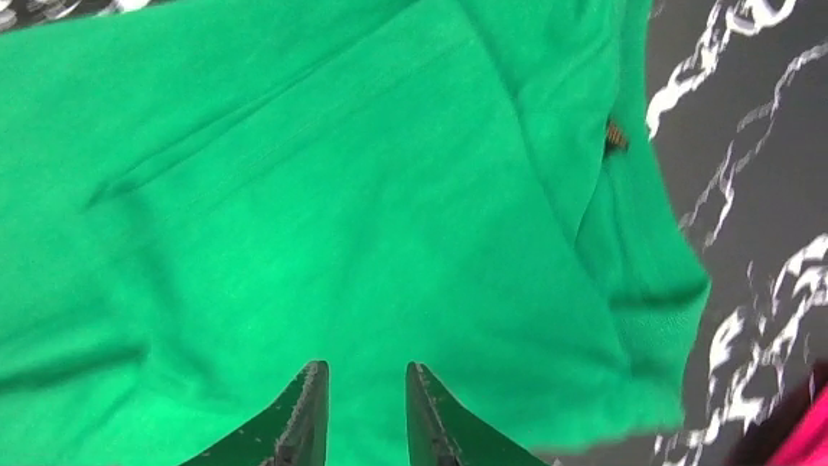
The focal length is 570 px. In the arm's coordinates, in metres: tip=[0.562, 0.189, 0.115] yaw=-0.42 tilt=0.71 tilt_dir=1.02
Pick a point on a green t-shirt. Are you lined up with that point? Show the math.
Green t-shirt: pixel (335, 157)
Spot straight below the gripper: (344, 309)
Error right in the image: about -0.003 m
Error up in the image: about 0.062 m
Image right, in the arm's axes = (cos(yaw), sin(yaw)) = (cos(-0.42), sin(-0.42)) = (0.913, -0.408)
Image up, in the arm's axes = (-sin(yaw), cos(yaw)) = (0.408, 0.913)
Move = error right * image right + error up * image up = -0.003 * (0.913, -0.408) + 0.062 * (0.408, 0.913) = (0.023, 0.058) m
New position = tip + move = (0.562, 0.189) + (0.023, 0.058) = (0.585, 0.247) m
Distance to move = sqrt(0.023^2 + 0.058^2) = 0.062 m
Lined up (within 0.02 m)? 0.062 >= 0.02, so no
